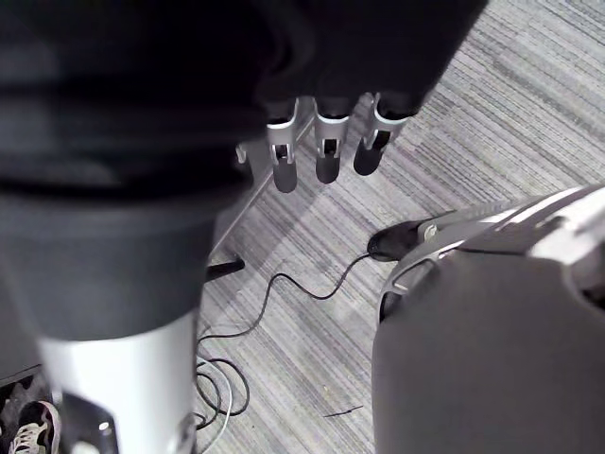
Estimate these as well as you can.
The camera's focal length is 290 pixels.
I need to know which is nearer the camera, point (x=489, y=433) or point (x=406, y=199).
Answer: point (x=489, y=433)
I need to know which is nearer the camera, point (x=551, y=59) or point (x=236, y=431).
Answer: point (x=551, y=59)
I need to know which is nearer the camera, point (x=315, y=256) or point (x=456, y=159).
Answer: point (x=456, y=159)
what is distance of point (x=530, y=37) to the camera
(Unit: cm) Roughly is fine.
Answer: 55 cm
